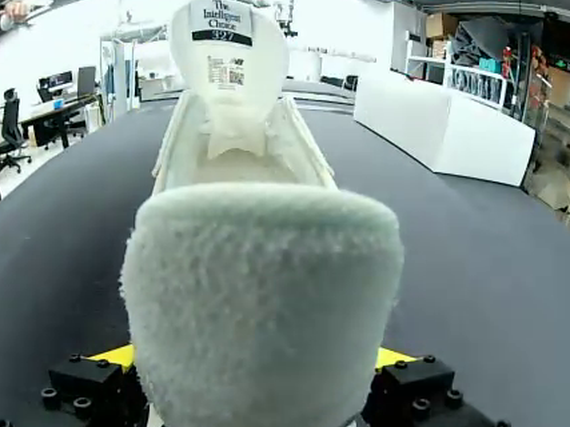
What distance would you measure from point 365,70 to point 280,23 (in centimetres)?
288.2

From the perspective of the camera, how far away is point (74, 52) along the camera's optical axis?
3.17m

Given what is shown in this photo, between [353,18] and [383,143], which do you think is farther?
[353,18]

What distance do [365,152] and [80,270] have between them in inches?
17.50

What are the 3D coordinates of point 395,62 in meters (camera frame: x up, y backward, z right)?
(2.615, -4.048, 1.945)

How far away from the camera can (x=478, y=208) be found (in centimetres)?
33.5

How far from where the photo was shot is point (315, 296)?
0.173 ft

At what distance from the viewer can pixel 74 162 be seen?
1.214 feet

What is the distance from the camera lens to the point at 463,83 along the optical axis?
2.85 m

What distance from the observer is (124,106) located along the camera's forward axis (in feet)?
5.68

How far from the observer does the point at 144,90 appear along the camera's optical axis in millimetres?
3490

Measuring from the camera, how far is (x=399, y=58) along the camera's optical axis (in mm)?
4028

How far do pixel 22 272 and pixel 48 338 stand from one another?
0.09m

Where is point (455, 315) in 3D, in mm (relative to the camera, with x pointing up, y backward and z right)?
(-69, -166, 126)

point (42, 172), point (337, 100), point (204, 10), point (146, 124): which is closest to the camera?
point (204, 10)

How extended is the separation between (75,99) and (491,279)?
2.49 metres

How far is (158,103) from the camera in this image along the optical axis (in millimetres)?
1002

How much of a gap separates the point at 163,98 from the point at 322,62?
3.21 metres

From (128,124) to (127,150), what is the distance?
23.8cm

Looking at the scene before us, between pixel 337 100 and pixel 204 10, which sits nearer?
pixel 204 10

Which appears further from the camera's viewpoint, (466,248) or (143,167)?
(143,167)

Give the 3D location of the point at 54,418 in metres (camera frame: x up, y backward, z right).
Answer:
(-0.051, -0.037, -0.057)

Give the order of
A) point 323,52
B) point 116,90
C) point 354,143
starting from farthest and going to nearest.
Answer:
point 323,52 > point 116,90 > point 354,143
